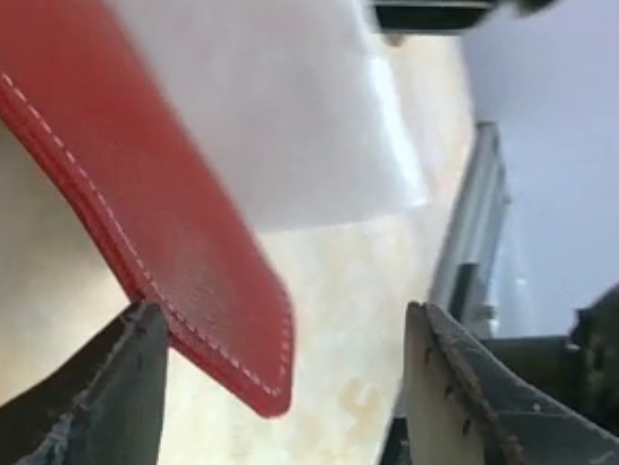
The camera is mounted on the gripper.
camera to the point at 459,343 distance pls
Report lengths in cm.
12.2 cm.

Please determine how far apart the point at 81,174 and the point at 309,425 are. Report lengths in cm.
21.8 cm.

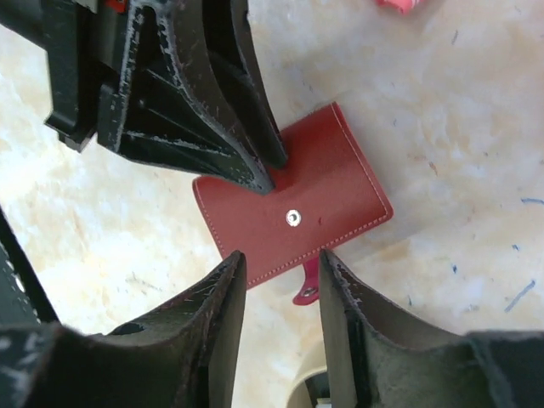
camera to the point at 136,68 distance pls
Report lengths in cm.
13.0 cm.

Please determine how far apart the point at 480,191 and the point at 136,68 are. Report lengths in cm.
18.8 cm.

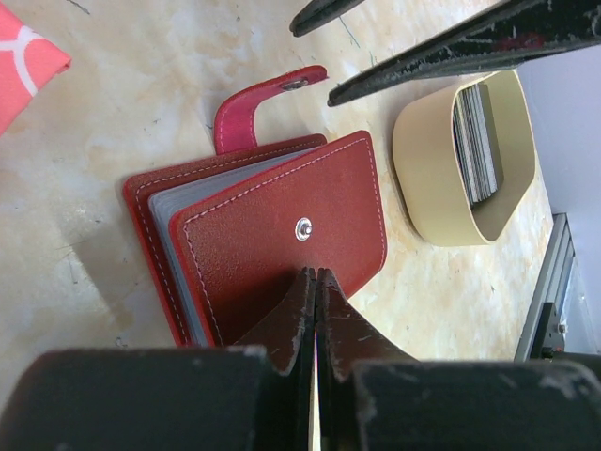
camera to the point at 397,90 distance pls
Report lengths in cm.
27.2 cm.

Please determine how far apart the point at 397,90 and the point at 485,214 are. Report lengths in cm.
11.5 cm.

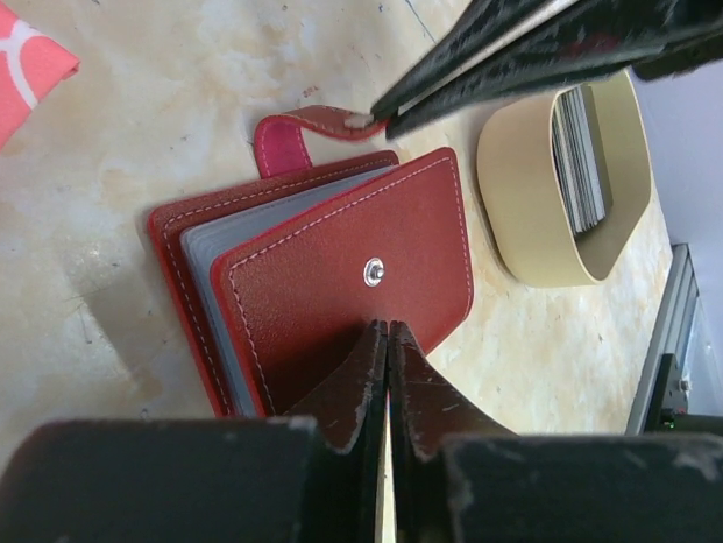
camera to the point at 682,28 distance pls
Report lengths in cm.
9.7 cm.

Please determine how far apart the point at 717,129 and the point at 16,436 are. Report lengths in cm.
68.5 cm.

